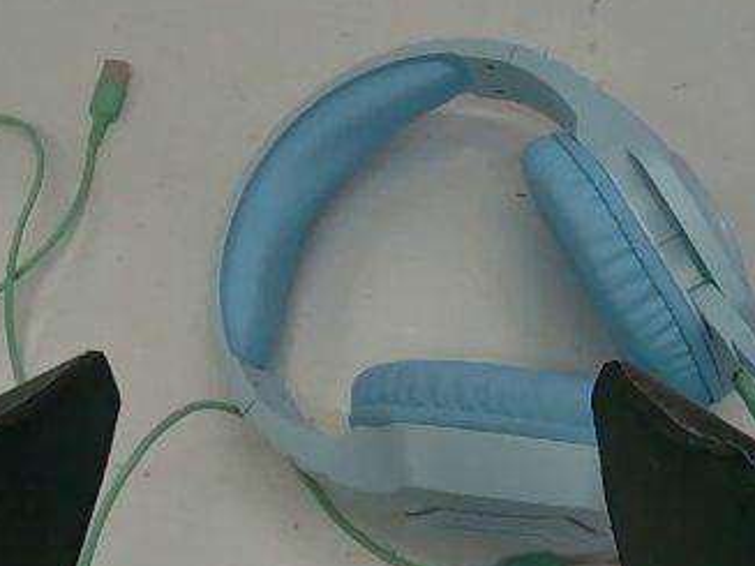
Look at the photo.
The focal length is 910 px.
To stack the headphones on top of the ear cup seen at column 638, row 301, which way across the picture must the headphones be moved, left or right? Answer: right
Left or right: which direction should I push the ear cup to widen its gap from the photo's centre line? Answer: right
